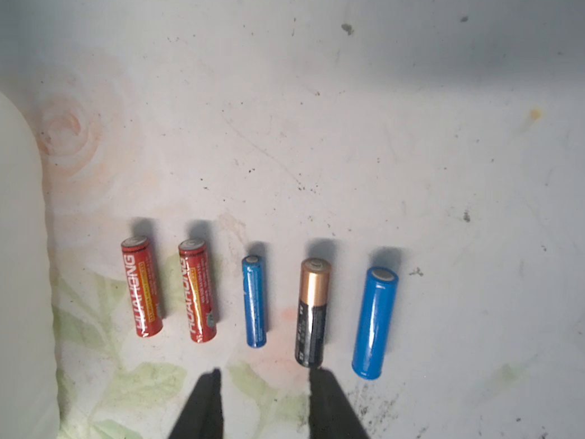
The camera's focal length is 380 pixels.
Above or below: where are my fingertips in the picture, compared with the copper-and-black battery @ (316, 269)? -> Below
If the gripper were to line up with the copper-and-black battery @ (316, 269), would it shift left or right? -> Right
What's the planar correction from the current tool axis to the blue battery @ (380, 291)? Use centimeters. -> Right 5.6 cm / down 3.3 cm
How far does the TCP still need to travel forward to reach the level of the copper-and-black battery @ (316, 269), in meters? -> 0.072 m
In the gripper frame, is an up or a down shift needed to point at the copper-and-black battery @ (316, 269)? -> Down
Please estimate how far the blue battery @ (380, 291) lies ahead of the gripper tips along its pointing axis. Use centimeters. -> 6.5 cm
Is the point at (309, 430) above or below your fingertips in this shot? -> Below
